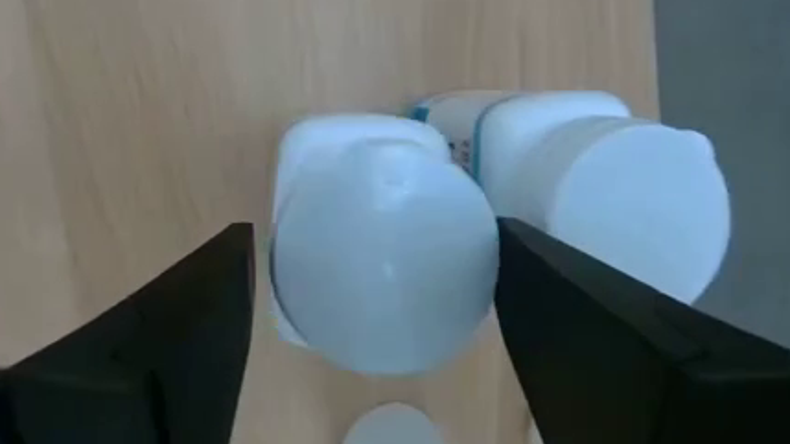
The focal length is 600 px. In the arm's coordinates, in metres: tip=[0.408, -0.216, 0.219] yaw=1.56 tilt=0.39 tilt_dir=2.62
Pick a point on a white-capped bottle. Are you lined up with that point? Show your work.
White-capped bottle: at (376, 244)
Where the gripper would land: (371, 247)
Error right in the picture ≈ -0.003 m
Error up in the picture ≈ 0.003 m
Picture right, in the arm's axes = (cos(yaw), sin(yaw)) = (cos(1.56), sin(1.56)) = (0.011, 1.000)
Picture up, in the arm's axes = (-sin(yaw), cos(yaw)) = (-1.000, 0.011)
Move = error right × picture right + error up × picture up = -0.003 × (0.011, 1.000) + 0.003 × (-1.000, 0.011) = (-0.003, -0.003) m
New position = tip + move = (0.408, -0.216) + (-0.003, -0.003) = (0.405, -0.219) m
Length of the move = √((-0.003)² + (-0.003)²) = 0.004 m
Lined up (within 0.02 m)? 0.004 < 0.02, so yes
